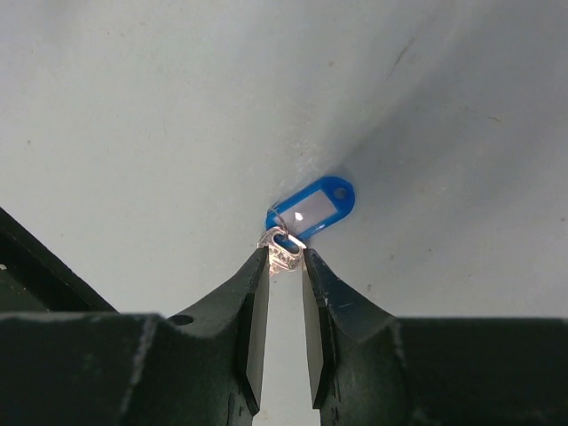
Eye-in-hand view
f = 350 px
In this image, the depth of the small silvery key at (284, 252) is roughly 7.1 inches.
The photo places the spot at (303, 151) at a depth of 6.5 inches.
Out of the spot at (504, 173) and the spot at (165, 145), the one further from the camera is the spot at (165, 145).
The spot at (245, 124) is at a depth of 6.6 inches.
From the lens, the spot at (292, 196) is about 6.8 inches away.
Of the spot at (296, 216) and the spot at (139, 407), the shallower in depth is the spot at (139, 407).
